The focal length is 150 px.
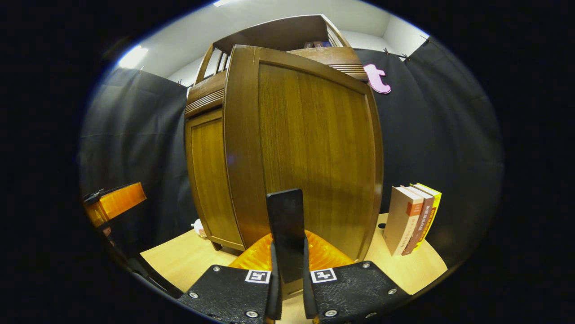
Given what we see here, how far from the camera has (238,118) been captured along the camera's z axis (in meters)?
0.141

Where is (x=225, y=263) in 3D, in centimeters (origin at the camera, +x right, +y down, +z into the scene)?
(-25.5, 44.7, 40.6)

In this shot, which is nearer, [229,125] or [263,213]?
[229,125]

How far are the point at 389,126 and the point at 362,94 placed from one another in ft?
2.075

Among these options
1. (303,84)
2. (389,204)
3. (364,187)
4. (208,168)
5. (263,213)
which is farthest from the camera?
(389,204)

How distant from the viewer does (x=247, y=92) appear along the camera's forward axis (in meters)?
0.143

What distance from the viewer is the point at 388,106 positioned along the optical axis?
0.669 meters

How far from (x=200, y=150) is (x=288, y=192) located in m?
0.415

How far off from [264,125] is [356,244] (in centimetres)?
36.4

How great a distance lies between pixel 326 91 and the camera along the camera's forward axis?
8.10 inches

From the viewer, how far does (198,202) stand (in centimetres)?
43.5

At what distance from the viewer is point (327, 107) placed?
211 millimetres

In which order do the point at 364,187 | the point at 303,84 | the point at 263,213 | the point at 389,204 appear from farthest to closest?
the point at 389,204
the point at 364,187
the point at 303,84
the point at 263,213

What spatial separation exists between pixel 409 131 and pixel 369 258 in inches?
32.61

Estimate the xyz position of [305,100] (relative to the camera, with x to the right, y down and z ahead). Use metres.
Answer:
(0.024, -0.107, 0.190)

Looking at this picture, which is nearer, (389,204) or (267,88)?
(267,88)

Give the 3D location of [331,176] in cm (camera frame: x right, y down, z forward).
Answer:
(6.7, 1.9, 22.2)

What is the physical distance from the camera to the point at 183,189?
943mm

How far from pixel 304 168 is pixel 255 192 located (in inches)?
3.02

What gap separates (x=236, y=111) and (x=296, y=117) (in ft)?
0.268

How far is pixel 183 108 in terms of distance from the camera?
1.019m

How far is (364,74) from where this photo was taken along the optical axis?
0.779 ft

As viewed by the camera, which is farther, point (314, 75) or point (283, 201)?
point (314, 75)
